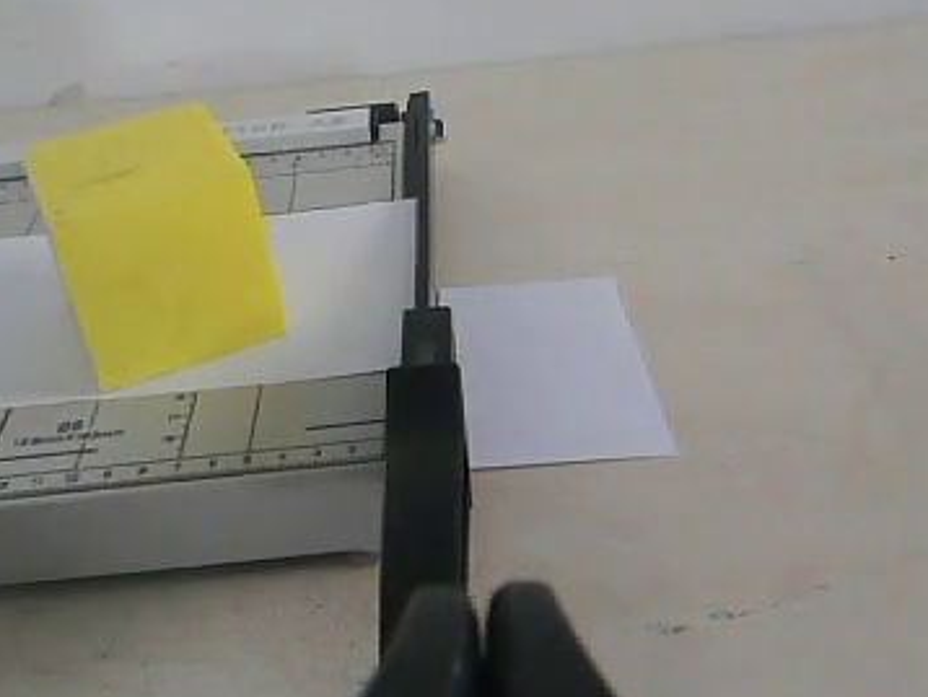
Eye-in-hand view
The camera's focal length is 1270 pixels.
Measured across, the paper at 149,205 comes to 6.0 centimeters.
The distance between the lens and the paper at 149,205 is 37.6 centimeters.
